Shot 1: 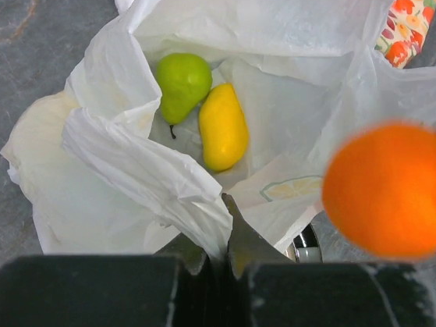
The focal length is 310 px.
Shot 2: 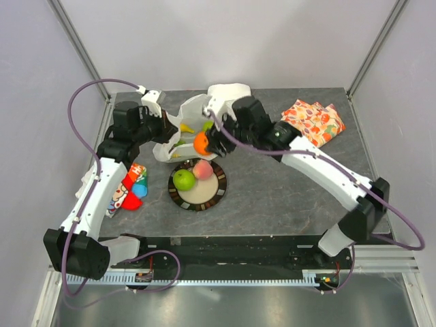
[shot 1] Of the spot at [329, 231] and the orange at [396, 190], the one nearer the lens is the orange at [396, 190].
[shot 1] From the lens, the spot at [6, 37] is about 40 centimeters away.
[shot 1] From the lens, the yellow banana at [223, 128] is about 38 centimeters away.
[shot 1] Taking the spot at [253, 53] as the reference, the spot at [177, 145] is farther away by 8 centimeters.
